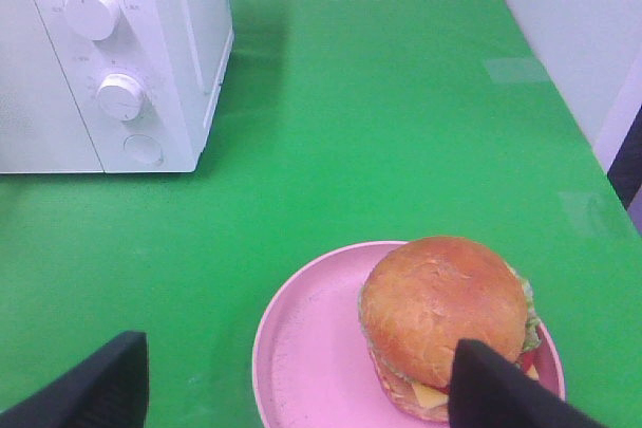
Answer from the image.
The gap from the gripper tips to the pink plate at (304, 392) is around 0.261 m.
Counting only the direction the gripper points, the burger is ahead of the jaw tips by 0.161 m.
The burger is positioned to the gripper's right.
